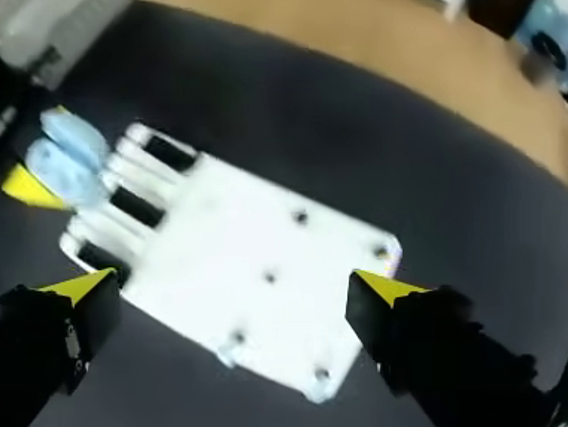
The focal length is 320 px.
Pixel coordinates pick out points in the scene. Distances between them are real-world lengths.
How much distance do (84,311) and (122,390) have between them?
23.9 cm

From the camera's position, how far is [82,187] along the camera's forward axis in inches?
5.51

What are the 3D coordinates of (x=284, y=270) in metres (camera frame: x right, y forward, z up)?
(0.001, 0.274, -0.050)

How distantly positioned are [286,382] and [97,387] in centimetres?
18.1

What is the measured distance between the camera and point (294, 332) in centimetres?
26.2

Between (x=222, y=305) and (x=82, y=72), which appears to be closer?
(x=222, y=305)

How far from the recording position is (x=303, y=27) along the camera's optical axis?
129.9cm

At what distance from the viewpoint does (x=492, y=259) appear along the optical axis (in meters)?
0.291

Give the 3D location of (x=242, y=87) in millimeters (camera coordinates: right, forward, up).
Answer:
(-44, 325, 138)

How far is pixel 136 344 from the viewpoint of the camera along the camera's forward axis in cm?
25.1

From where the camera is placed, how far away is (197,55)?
335mm

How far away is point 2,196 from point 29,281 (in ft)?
0.392

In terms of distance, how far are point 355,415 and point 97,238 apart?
299 millimetres

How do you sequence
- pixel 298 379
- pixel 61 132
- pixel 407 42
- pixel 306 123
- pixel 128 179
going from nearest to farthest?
pixel 61 132 < pixel 298 379 < pixel 128 179 < pixel 306 123 < pixel 407 42

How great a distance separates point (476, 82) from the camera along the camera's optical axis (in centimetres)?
126.8

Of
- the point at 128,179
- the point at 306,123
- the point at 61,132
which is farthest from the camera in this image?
the point at 306,123

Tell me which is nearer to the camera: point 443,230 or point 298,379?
point 298,379

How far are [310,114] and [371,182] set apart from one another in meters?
0.096

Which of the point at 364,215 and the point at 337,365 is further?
the point at 364,215

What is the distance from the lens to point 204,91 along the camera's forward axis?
12.66 inches

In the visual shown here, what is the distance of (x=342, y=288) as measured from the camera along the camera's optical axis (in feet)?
0.898

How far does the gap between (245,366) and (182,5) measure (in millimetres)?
1672

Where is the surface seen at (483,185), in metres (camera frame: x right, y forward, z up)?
(0.232, 0.312, 0.022)
